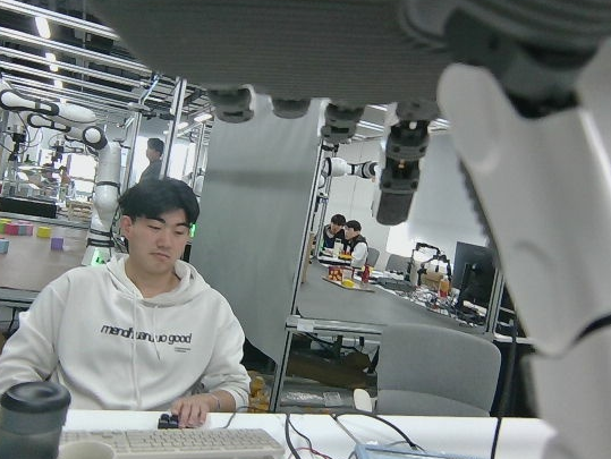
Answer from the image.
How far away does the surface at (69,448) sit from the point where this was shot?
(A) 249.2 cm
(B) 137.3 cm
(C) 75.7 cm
C
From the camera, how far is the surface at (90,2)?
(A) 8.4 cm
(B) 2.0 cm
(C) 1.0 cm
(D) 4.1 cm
A
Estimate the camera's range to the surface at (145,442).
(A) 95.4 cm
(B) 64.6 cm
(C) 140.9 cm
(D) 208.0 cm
A
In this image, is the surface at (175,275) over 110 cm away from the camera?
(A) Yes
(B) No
A
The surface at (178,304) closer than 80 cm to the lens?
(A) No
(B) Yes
A
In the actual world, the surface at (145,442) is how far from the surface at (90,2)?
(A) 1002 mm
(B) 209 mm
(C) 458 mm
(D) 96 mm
A
